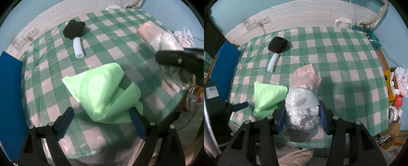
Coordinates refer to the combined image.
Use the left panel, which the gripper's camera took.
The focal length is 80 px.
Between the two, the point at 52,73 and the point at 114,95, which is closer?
the point at 114,95

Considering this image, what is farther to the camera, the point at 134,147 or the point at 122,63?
the point at 122,63

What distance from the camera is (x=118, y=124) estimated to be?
0.112m

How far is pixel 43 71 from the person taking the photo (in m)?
0.158

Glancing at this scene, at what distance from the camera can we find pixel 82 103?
0.132 meters

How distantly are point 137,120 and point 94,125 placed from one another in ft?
0.228

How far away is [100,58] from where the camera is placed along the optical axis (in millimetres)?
168

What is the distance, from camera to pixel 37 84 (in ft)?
0.478

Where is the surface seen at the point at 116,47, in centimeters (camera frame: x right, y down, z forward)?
(3.7, -9.7, 17.6)

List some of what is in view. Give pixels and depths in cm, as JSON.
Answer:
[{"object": "light green cloth", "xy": [103, 92], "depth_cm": 13.3}]

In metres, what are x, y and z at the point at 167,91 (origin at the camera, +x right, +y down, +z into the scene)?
(0.137, 0.011, 0.121)

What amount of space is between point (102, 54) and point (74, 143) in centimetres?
19.2

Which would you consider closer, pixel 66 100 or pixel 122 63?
pixel 66 100

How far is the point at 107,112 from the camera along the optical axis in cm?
10.5

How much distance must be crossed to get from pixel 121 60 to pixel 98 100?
0.329ft

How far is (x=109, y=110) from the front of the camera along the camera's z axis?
104mm

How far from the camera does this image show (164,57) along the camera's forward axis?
61 mm

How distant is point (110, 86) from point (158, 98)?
0.316ft
